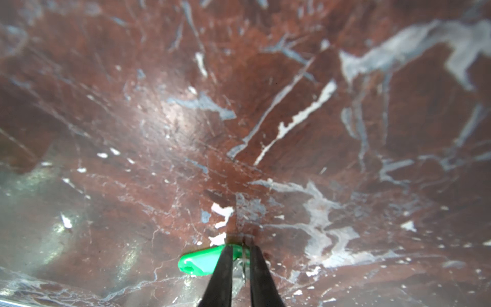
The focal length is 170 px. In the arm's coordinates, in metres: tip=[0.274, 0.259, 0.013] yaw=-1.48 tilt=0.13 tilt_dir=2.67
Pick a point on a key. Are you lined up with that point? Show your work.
Key: pixel (198, 261)
Going straight down, the gripper lands at: (237, 250)
Offset right in the picture ~ -0.024 m
Offset up in the picture ~ -0.016 m
Picture right, in the arm's axes = (cos(yaw), sin(yaw)) = (cos(-1.48), sin(-1.48)) = (0.091, -0.996)
Picture up, in the arm's axes = (-sin(yaw), cos(yaw)) = (0.996, 0.091)
Move = offset right * picture right + offset up * picture up = -0.024 * (0.091, -0.996) + (-0.016) * (0.996, 0.091) = (-0.018, 0.022) m
Goal = tip + move = (0.274, 0.259) + (-0.018, 0.022) = (0.256, 0.281) m
Length of the move = sqrt((-0.018)**2 + 0.022**2) = 0.028 m
Lined up (within 0.02 m)? 0.028 >= 0.02, so no
